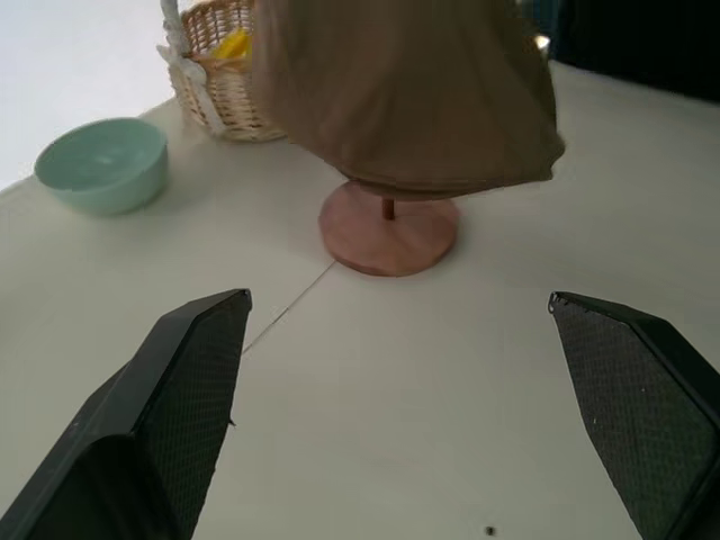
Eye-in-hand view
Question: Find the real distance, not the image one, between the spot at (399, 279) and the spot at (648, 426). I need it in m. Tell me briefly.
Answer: About 0.34 m.

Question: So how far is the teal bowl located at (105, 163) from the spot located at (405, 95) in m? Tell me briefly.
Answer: About 0.41 m, straight-line.

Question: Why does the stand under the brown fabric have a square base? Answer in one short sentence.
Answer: The stand's base is actually round, not square.

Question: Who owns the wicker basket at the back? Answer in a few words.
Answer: Can't tell from the photo.

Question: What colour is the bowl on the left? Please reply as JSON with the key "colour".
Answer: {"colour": "teal"}

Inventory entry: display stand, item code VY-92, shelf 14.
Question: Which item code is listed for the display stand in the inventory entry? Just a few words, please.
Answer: VY-92

